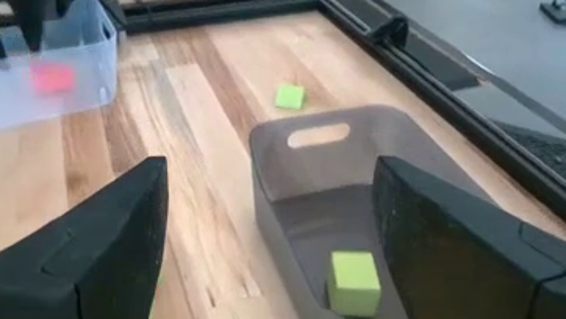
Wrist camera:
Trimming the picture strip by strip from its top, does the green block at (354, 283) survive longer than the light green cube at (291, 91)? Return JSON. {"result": "yes"}
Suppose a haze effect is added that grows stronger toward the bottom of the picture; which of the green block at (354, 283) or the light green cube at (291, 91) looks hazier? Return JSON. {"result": "the green block"}
